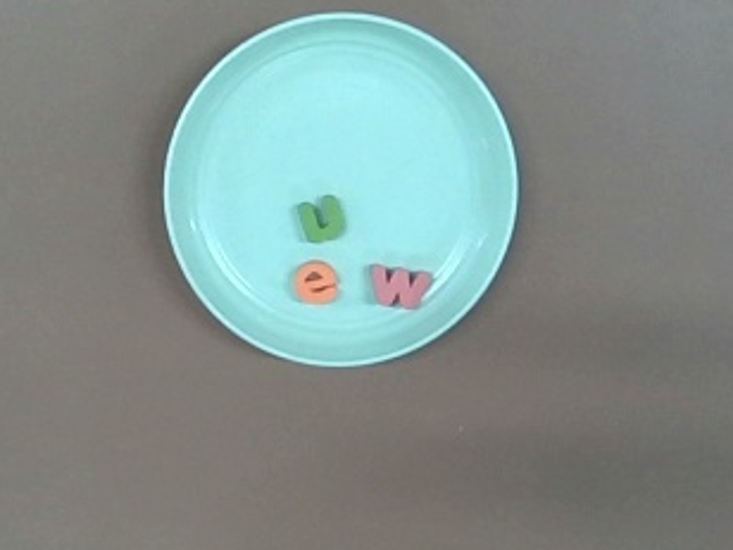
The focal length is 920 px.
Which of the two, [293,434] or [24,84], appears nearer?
[24,84]

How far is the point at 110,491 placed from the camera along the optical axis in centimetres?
57.0

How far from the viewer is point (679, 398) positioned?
1.921 ft

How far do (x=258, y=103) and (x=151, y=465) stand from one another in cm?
23.4

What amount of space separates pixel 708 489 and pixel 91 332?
0.402 m

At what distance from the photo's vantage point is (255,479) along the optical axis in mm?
575

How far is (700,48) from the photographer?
1.773ft

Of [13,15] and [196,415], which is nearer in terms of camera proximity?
[13,15]

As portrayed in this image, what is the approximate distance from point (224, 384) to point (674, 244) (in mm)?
284

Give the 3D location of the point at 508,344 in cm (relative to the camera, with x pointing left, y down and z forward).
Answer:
(-8.6, 4.2, 56.9)

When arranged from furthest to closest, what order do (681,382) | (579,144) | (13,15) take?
(681,382) > (579,144) > (13,15)

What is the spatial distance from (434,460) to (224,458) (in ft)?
0.433

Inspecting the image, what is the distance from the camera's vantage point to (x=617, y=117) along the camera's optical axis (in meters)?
0.545

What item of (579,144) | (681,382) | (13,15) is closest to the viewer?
(13,15)

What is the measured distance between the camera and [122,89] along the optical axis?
0.518 meters

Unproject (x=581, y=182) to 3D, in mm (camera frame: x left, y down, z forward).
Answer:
(-125, -54, 551)

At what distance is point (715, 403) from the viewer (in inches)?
23.14

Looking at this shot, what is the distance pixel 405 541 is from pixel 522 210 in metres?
0.224

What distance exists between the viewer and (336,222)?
21.08 inches

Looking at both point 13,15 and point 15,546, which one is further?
point 15,546

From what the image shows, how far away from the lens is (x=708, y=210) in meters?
0.561

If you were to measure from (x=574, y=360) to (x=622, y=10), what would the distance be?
8.10 inches

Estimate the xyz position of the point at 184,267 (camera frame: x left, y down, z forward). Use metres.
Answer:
(0.103, -0.004, 0.515)
